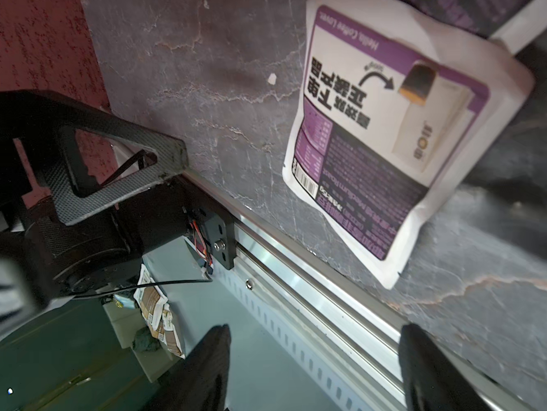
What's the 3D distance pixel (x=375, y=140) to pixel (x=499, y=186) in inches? 2.1
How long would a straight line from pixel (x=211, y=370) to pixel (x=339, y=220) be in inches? 3.9
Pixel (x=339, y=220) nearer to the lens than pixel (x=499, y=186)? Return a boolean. False
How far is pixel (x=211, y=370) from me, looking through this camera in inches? 3.3
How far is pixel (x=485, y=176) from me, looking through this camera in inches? 4.0
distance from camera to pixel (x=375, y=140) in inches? 4.6
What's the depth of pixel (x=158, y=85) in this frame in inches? 12.4
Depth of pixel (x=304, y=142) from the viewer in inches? 6.2
